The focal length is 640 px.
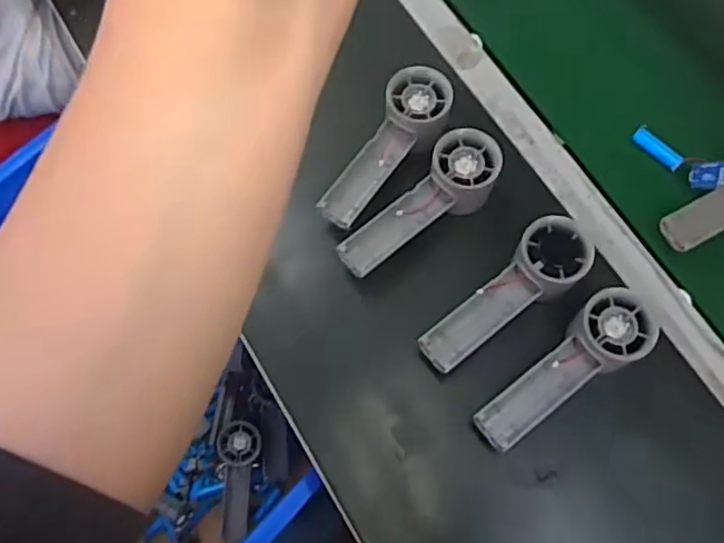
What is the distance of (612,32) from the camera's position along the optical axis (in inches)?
24.87

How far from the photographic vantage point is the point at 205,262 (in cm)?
17.0

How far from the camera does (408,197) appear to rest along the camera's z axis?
1.802ft

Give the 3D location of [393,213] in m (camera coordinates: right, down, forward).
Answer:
(0.026, -0.049, 0.545)

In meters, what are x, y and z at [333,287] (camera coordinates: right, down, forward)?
(-0.025, 0.014, 0.556)

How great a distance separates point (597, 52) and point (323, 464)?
0.471m

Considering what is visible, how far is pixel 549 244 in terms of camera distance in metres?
0.514

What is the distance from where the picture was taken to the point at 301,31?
181 millimetres

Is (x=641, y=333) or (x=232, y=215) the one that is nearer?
(x=232, y=215)

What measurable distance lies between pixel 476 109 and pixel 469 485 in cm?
34.1

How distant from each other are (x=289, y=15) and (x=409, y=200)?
0.378 metres

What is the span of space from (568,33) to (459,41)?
11.0 cm

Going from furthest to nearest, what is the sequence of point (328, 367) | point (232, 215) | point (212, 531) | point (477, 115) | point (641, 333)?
point (212, 531), point (477, 115), point (328, 367), point (641, 333), point (232, 215)

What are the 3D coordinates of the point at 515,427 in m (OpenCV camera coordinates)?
(0.117, 0.119, 0.485)

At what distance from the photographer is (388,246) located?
1.778ft

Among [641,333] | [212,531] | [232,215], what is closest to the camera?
[232,215]

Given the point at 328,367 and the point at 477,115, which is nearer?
the point at 328,367

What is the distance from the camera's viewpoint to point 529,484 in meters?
0.510

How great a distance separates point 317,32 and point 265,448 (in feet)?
2.403

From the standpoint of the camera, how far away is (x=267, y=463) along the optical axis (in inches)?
33.12

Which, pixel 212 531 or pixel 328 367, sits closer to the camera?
pixel 328 367

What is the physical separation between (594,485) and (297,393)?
0.247m

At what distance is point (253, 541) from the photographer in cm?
57.7
